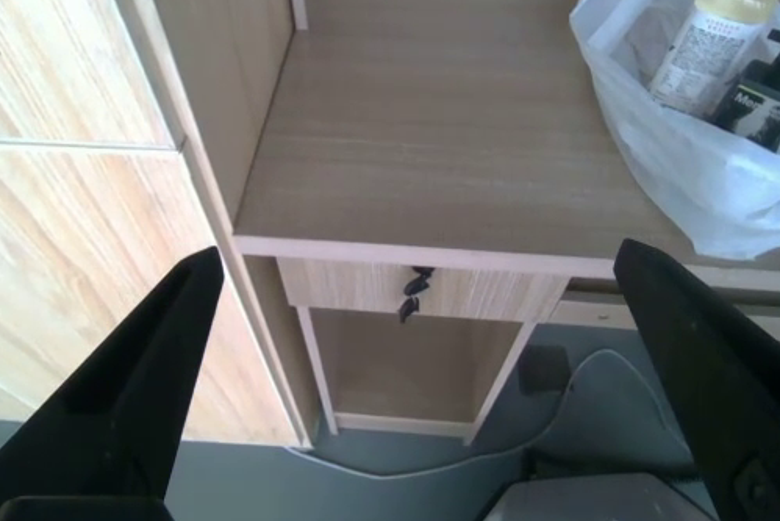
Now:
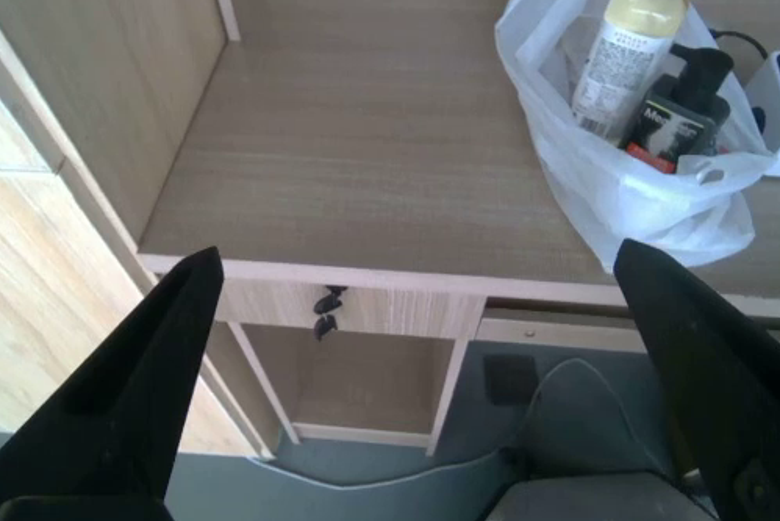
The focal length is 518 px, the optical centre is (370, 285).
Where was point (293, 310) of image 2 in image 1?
[373, 293]
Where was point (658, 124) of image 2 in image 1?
[749, 108]
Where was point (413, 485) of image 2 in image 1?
[452, 475]
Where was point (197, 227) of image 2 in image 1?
[288, 209]
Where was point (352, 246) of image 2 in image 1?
[444, 228]
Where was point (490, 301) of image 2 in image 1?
[572, 282]
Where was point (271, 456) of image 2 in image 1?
[310, 446]
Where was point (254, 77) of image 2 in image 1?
[325, 65]
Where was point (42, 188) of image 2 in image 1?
[161, 166]
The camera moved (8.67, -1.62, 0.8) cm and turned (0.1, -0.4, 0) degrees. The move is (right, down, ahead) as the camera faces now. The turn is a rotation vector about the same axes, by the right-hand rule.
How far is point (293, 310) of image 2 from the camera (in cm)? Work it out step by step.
Same point in image 1: (373, 293)
Lens distortion: small
With the camera's turn undone = (373, 293) rotated by (-0.1, 0.4, 0) degrees = (377, 294)
Shift in x = 377 - 293 = 84 px
Pixels from centre = 377 - 370 = 7 px
Depth = (focal length * move right - pixels from centre * move ahead) / shift = (518 * 8.67 - 7 * 0.8) / 84 = (4491.06 - 5.6) / 84 = 4485.46 / 84 = 53.4 cm
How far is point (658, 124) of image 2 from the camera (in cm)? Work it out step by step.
Same point in image 1: (749, 108)
Lens distortion: small
With the camera's turn undone = (749, 108) rotated by (-0.1, 0.4, 0) degrees = (754, 108)
Shift in x = 754 - 658 = 96 px
Pixels from centre = 754 - 370 = 384 px
Depth = (focal length * move right - pixels from centre * move ahead) / shift = (518 * 8.67 - 384 * 0.8) / 96 = (4491.06 - 307.2) / 96 = 4183.86 / 96 = 43.6 cm
